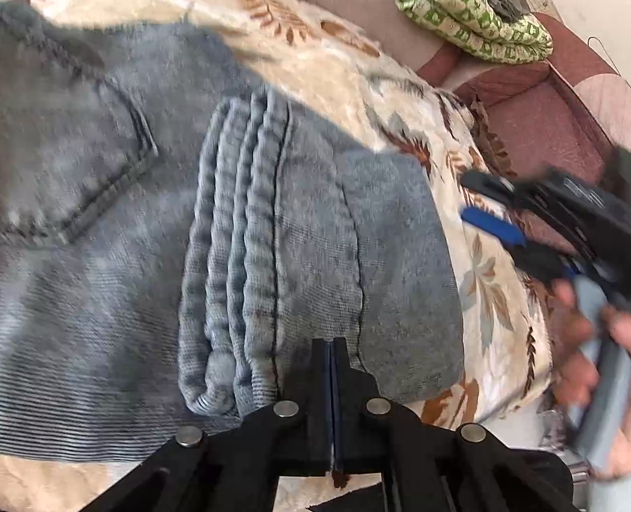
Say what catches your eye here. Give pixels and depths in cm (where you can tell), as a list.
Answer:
- back pocket (37, 149)
- light blue jeans (131, 224): 10.1 cm

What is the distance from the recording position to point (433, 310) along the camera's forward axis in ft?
0.61

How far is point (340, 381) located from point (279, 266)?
0.183 ft

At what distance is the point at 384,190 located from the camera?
0.21 meters

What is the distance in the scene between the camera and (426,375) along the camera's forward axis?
0.550 ft

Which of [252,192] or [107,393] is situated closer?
[107,393]

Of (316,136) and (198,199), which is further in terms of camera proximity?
(316,136)

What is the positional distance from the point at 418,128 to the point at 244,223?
0.36 m

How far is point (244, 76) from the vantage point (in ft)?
0.58

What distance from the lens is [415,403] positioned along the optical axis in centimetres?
18.0

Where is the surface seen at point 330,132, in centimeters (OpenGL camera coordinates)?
(1.1, 9.2, -21.7)

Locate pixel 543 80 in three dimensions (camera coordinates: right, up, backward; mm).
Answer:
(657, 523, -597)

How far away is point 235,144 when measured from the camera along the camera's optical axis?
5.71 inches

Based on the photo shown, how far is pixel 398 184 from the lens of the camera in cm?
21.6

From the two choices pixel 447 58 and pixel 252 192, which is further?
pixel 447 58

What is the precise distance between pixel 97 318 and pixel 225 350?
0.153 ft

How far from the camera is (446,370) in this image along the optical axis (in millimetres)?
179

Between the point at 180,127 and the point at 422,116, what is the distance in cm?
40.9
